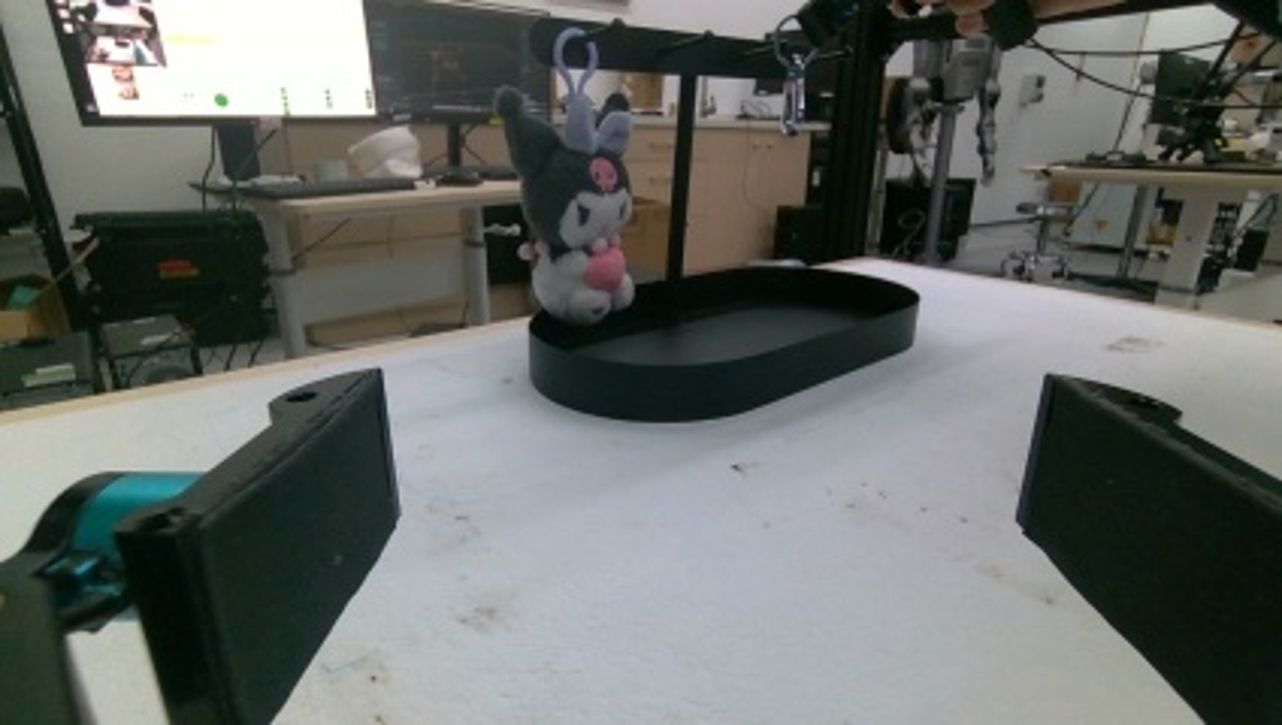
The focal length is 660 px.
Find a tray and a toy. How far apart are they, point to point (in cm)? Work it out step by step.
Tray: pixel (727, 339), depth ≈ 45.7 cm
Toy: pixel (575, 188), depth ≈ 35.6 cm
Offset in the image plane ≈ 12.3 cm
Depth offset = 45.7 - 35.6 = 10.1 cm
Distance = sqrt(offset in the image plane^2 + depth offset^2) = sqrt(12.3^2 + 10.1^2) = 15.9 cm
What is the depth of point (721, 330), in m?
0.477
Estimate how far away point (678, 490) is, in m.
0.266
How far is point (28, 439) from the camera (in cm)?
30.3
